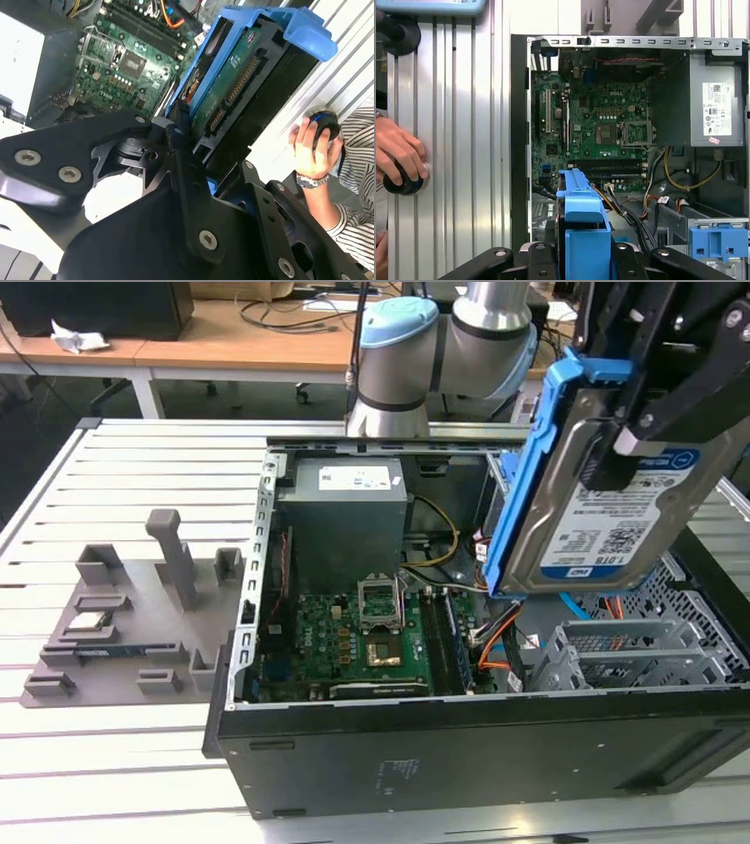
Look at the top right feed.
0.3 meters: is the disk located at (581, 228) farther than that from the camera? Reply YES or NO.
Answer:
NO
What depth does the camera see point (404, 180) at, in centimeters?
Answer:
42.8 centimeters
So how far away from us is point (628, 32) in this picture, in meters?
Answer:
0.491 meters
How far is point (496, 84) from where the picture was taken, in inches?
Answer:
19.2 inches
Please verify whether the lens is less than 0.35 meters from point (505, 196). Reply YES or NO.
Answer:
NO
